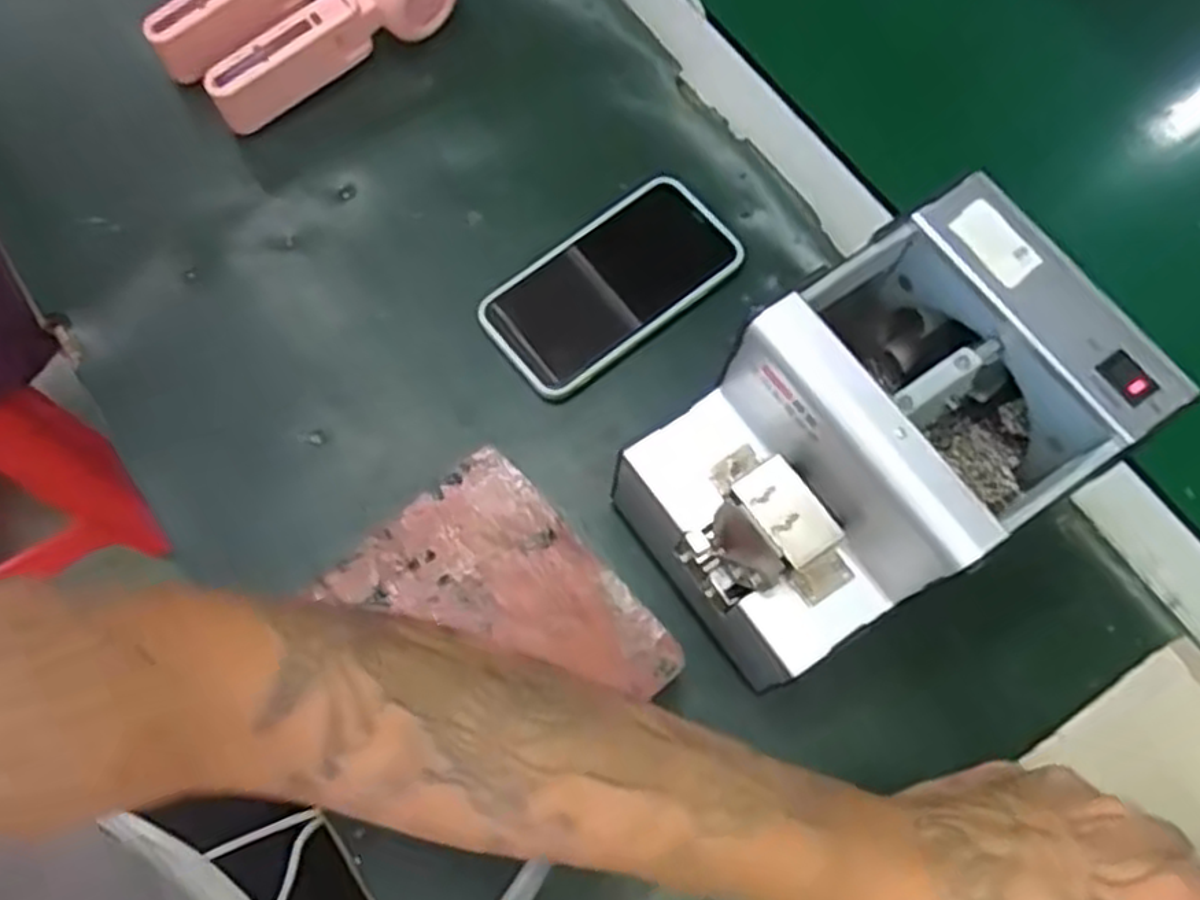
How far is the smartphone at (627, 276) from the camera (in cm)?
51.8
